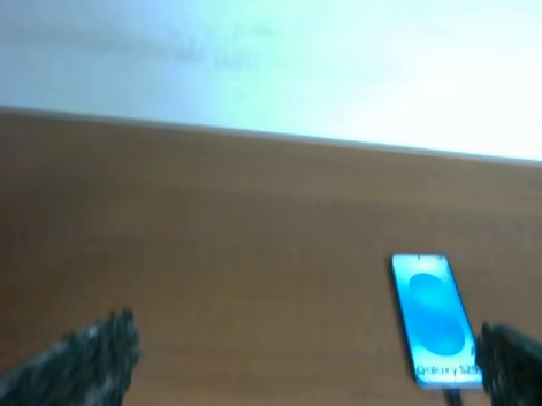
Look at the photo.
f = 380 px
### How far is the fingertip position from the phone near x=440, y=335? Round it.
35 centimeters

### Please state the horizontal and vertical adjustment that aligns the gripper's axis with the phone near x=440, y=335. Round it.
13 centimeters to the right / 23 centimeters down

